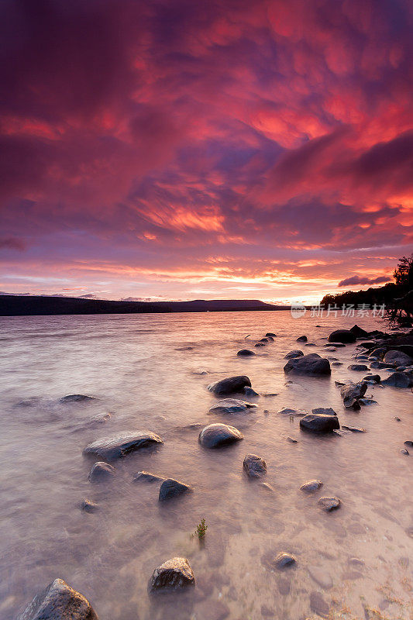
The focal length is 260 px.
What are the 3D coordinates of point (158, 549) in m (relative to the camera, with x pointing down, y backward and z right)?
(2.18, -2.38, -0.44)

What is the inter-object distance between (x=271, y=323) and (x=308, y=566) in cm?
4224

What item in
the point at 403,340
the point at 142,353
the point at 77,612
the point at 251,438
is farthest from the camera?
the point at 142,353

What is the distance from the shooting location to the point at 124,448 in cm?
411

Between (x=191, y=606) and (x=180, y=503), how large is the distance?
44.3 inches

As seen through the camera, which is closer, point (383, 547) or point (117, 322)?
point (383, 547)

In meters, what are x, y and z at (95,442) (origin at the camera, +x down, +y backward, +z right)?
(2.19, -4.34, -1.84)

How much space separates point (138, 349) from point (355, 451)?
14935 mm

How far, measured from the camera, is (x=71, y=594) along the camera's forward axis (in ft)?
5.85

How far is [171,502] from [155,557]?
2.33 feet

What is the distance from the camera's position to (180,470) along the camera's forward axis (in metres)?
3.70

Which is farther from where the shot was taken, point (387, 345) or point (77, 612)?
point (387, 345)

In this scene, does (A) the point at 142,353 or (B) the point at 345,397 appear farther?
(A) the point at 142,353

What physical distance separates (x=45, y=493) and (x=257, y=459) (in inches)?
108

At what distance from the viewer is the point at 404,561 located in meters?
2.21

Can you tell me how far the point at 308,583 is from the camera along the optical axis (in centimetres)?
204

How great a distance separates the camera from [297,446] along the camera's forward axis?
14.0 feet

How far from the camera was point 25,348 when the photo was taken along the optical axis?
738 inches

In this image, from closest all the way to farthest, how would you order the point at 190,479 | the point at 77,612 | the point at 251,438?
the point at 77,612 < the point at 190,479 < the point at 251,438

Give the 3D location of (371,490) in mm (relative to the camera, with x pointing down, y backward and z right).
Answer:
(2158, -3127, 1968)

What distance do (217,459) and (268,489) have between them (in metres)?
0.97

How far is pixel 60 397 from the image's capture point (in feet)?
23.9

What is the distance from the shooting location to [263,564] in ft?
7.29
